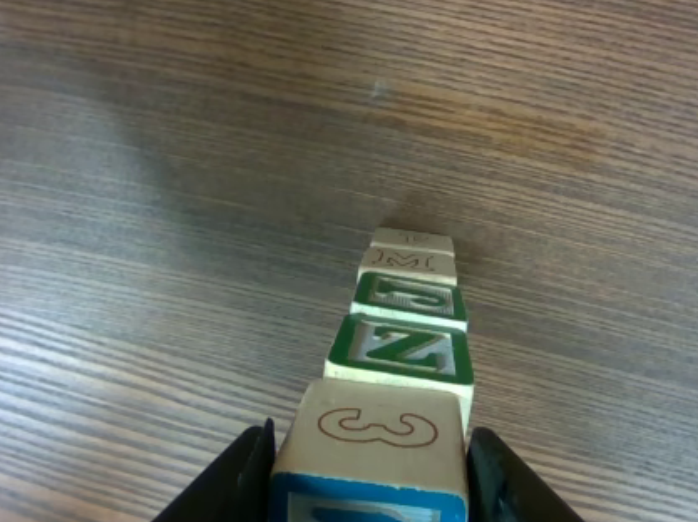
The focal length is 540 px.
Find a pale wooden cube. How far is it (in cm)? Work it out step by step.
Pixel: (369, 475)
Edge pixels: (273, 468), (464, 468)
Apparent size = 464 - 273 = 191 px
True size ≈ 2.9 cm
Distance = focal length · true size / apparent size = 540 · 2.9 / 191 = 8.2 cm
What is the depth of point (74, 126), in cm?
22.4
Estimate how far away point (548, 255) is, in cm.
21.8
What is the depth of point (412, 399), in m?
0.102
